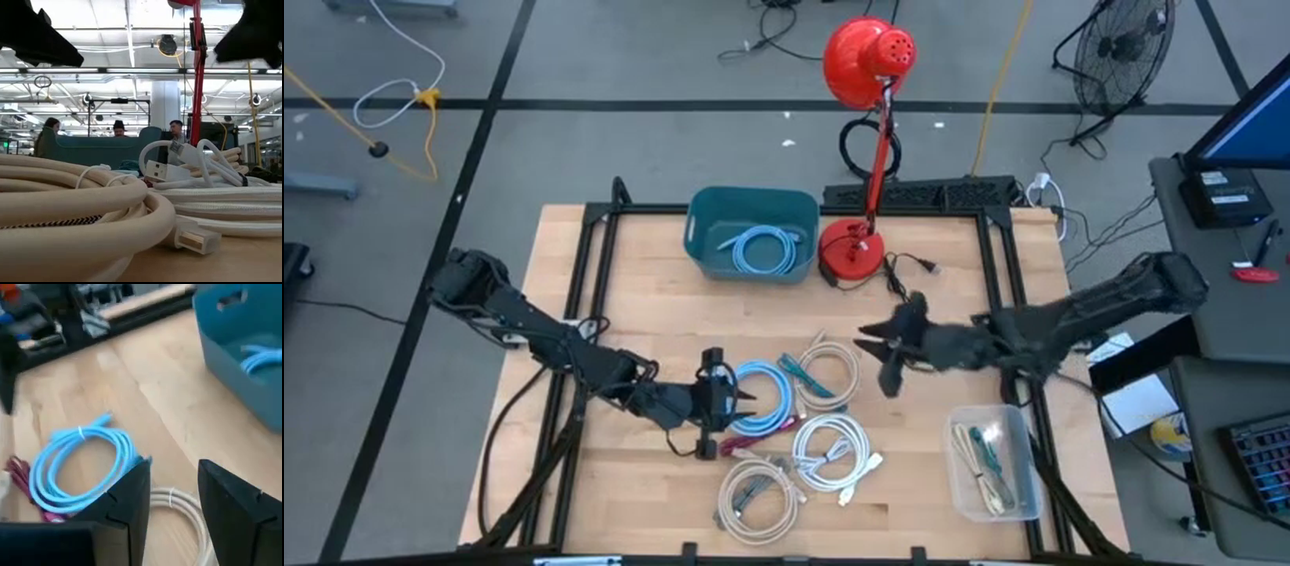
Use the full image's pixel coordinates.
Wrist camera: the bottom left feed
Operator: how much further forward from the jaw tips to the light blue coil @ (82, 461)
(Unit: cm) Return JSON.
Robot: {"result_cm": 23.9}
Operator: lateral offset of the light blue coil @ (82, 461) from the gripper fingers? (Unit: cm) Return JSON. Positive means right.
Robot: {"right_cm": -10.9}
